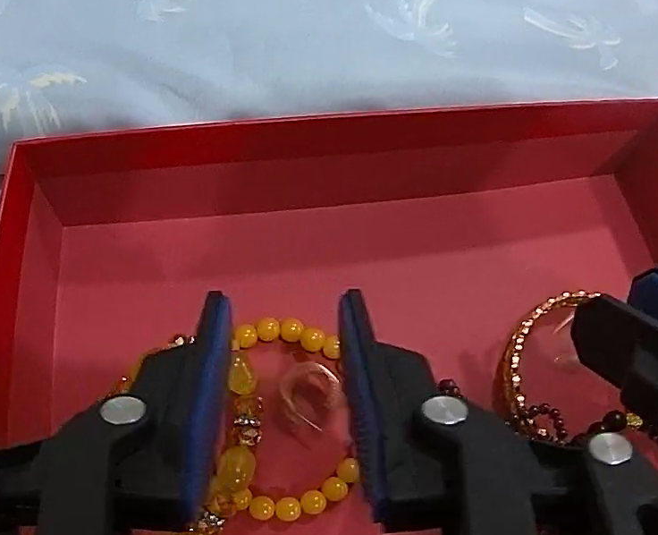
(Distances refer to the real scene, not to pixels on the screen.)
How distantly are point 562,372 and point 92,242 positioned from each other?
169 mm

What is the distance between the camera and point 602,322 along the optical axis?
0.116m

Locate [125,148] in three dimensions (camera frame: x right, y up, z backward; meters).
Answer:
(-0.061, 0.034, -0.153)

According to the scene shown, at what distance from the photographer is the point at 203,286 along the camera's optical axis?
180 mm

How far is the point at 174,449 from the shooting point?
0.078m

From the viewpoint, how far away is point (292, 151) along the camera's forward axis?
0.551 ft

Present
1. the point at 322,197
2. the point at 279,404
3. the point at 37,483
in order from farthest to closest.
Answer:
the point at 322,197 > the point at 279,404 > the point at 37,483

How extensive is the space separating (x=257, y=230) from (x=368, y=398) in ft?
0.366

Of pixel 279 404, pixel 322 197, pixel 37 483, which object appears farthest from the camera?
pixel 322 197

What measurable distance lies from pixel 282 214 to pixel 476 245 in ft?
0.235

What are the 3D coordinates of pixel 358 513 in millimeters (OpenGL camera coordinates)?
(10, -74, -154)

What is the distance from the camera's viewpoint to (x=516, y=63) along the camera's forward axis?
19.8 cm

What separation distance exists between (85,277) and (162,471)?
119mm

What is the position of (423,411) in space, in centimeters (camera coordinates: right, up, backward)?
(1.4, -2.2, -8.2)

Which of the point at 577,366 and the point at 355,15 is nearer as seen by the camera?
the point at 577,366

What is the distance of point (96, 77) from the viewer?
0.556 ft

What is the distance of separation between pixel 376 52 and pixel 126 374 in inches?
5.63

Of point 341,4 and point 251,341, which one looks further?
point 341,4

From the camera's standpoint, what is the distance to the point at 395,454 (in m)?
0.078

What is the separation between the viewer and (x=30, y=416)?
14.1 cm

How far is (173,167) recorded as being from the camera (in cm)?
16.4

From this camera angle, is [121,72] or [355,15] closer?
[121,72]

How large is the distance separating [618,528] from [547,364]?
12.7 cm
